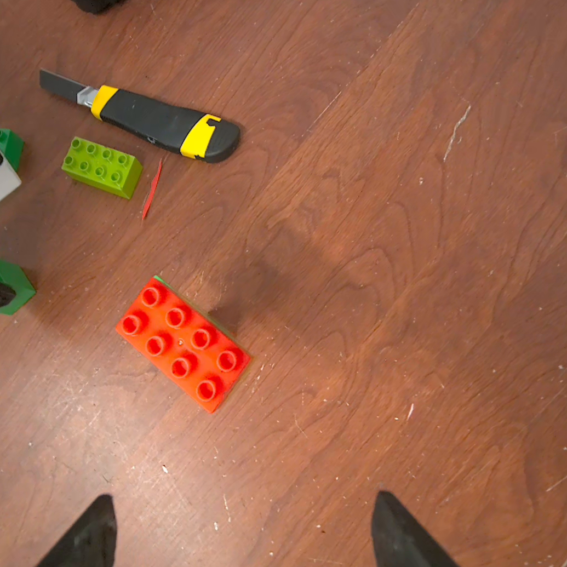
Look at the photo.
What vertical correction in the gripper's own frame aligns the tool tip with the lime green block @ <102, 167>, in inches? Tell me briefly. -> You'd move 1.8 in up.
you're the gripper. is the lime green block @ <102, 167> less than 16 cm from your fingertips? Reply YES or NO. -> NO
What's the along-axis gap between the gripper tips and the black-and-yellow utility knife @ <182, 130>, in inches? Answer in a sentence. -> Only counting the approach direction, the black-and-yellow utility knife @ <182, 130> is forward of the fingertip plane by 11.4 in.
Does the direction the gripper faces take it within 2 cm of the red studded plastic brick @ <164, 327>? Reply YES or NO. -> NO
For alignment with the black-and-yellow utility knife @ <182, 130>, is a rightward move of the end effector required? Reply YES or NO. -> NO
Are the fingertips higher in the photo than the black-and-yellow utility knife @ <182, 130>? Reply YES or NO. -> NO.
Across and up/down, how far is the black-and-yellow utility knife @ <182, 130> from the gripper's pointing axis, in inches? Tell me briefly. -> It's 2.3 in to the left and 2.8 in up.
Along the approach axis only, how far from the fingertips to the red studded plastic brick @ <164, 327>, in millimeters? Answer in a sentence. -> The red studded plastic brick @ <164, 327> lies ahead of the gripper tips, along the gripper axis, by 93 mm.
